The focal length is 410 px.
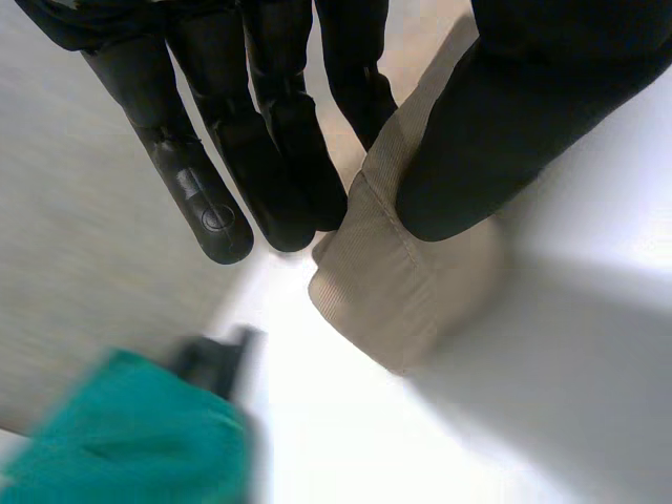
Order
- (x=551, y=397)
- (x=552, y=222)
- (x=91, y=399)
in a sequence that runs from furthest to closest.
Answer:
1. (x=91, y=399)
2. (x=552, y=222)
3. (x=551, y=397)

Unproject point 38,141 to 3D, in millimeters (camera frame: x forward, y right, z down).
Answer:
(543, -397, -152)

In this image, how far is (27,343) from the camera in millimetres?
574

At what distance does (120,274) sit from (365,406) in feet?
1.594

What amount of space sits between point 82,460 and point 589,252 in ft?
1.272

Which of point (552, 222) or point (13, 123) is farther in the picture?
point (13, 123)

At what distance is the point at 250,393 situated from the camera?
0.416 meters

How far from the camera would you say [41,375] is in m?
0.586

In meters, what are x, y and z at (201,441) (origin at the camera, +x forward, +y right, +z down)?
(0.315, -0.105, 0.143)

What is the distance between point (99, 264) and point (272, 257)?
0.815ft

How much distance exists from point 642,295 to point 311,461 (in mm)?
218

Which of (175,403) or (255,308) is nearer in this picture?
(175,403)

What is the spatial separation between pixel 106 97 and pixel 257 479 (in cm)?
53.0

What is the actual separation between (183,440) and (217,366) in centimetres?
9.5

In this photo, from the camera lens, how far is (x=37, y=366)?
583mm

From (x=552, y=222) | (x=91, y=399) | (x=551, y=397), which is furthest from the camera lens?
(x=91, y=399)

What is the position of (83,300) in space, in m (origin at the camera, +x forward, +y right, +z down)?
(0.592, -0.367, 0.066)

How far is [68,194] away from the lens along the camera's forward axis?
1.853 feet

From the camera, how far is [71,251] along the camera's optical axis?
0.577 metres

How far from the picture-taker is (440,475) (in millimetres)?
193

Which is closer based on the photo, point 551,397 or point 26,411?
point 551,397

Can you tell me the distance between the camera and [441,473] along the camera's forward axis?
19.3 cm

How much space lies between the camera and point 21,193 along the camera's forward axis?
1.789ft
